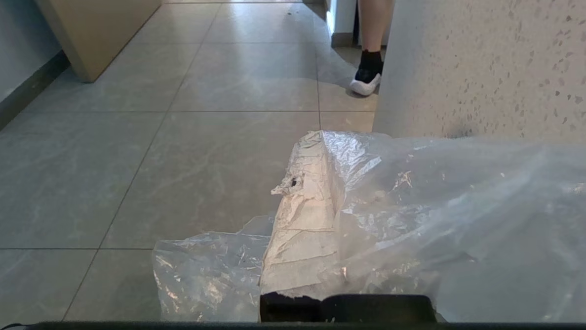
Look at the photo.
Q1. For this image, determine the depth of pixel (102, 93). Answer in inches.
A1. Around 56in

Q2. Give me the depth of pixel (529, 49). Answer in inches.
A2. Around 7in

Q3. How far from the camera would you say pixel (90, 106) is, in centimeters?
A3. Around 135cm

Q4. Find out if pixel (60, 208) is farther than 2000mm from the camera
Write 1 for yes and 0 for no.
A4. 0

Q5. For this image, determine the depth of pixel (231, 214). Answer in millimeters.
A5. Around 951mm

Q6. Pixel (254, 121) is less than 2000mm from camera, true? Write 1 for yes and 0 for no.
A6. 1

